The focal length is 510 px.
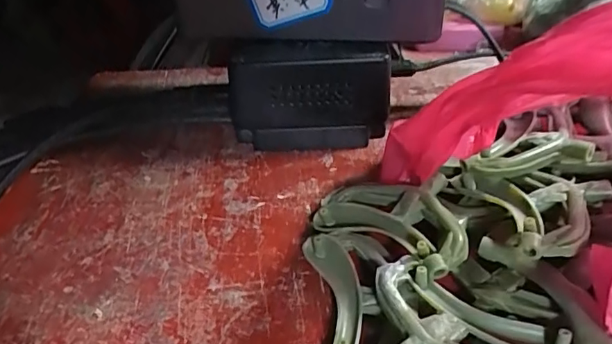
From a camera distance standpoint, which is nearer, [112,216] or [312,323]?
[312,323]

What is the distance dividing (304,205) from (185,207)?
54 millimetres

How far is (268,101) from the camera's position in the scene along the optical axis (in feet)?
0.801

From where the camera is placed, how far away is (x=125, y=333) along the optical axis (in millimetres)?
173

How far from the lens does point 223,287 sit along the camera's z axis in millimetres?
188

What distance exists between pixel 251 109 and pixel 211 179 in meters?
0.040

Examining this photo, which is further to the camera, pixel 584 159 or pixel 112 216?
pixel 112 216

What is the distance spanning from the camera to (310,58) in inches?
9.15

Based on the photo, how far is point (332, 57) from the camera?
0.773 feet

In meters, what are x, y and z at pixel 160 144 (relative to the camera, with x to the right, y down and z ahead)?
(-0.077, -0.014, 0.267)

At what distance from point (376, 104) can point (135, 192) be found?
0.398 feet

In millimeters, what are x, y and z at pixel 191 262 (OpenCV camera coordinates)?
(-45, 36, 199)

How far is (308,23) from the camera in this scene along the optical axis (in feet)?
0.790

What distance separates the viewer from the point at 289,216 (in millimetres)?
219

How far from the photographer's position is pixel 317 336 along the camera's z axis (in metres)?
0.169

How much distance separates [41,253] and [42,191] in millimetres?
45

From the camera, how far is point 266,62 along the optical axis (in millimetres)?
234

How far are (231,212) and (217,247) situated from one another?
0.022m

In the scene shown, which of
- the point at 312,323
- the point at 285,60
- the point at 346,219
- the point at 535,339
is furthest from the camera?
the point at 285,60

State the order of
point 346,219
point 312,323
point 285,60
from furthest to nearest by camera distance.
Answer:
point 285,60, point 346,219, point 312,323

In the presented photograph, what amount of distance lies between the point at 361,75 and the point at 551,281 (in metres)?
0.124

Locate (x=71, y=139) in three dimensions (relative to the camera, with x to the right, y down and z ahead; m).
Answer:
(-0.126, -0.017, 0.271)

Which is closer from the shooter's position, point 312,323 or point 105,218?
point 312,323
